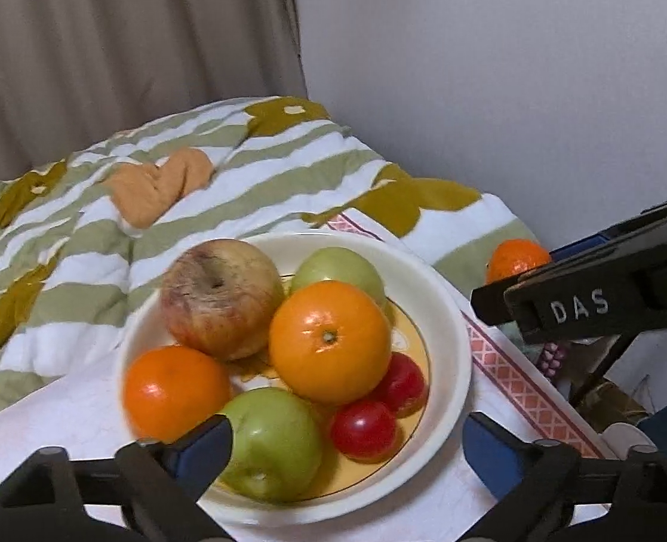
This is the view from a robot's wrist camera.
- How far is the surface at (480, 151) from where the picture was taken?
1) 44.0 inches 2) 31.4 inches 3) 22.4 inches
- 2
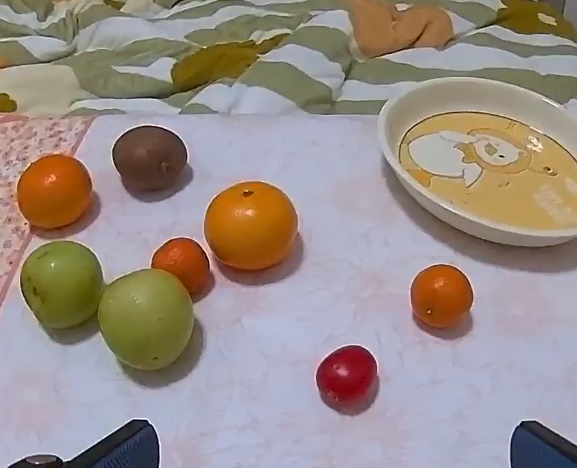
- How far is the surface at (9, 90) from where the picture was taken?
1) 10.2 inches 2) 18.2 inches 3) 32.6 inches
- 3
